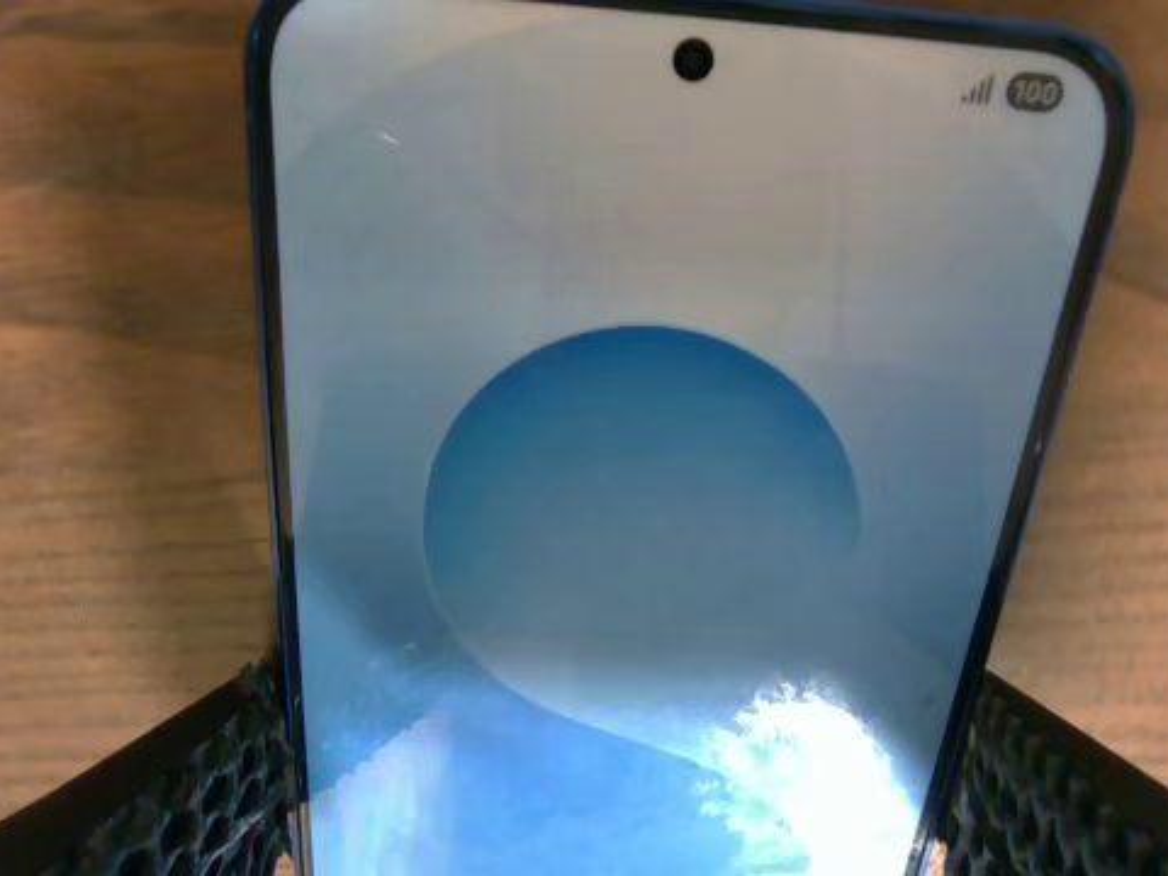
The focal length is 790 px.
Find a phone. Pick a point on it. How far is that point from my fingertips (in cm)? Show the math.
Where the fingertips would meet: pixel (616, 718), depth ≈ 9.5 cm
Phone: pixel (680, 242), depth ≈ 6.7 cm
Ahead = object depth - fingertip depth = 6.7 - 9.5 = -2.8 cm
Right of the fingertips ≈ 0.6 cm
Down from the fingertips ≈ -5.0 cm
Distance = √(ahead² + right² + down²) = √((-2.8)² + 0.6² + (-5.0)²) = 5.8 cm
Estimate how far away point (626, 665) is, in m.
0.081
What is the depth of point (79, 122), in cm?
7.4
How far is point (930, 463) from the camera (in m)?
0.074
